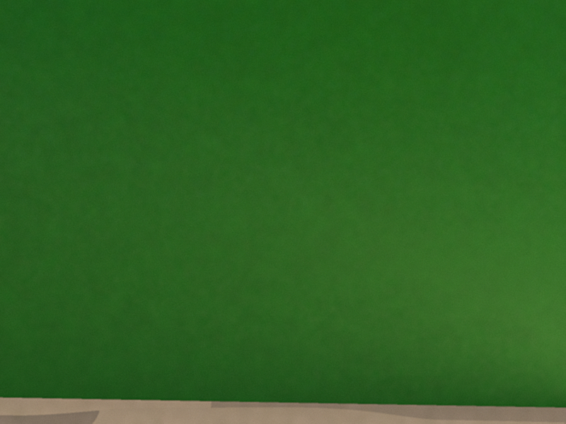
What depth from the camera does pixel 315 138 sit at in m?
0.443

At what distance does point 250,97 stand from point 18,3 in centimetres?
6.7

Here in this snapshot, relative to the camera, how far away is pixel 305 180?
17.57 inches

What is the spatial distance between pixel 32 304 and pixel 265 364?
0.068 metres

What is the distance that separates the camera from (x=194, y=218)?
44.9 centimetres

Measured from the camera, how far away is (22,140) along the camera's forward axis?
1.456 feet

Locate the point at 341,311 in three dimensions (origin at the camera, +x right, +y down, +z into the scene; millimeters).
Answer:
(16, 28, 457)

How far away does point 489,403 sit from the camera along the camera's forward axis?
0.464m

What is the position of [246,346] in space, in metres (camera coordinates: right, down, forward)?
(-0.010, 0.038, 0.460)

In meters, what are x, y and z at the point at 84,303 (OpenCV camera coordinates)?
(-0.056, 0.026, 0.457)

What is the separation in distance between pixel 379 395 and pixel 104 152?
10.5 cm

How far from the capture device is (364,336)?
0.459 m

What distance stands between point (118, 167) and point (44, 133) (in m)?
0.022

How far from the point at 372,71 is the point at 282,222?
0.049 metres

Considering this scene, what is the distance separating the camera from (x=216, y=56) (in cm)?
43.7

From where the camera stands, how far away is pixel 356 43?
43.5cm

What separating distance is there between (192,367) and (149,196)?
0.052 m

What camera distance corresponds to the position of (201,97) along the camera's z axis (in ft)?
1.443
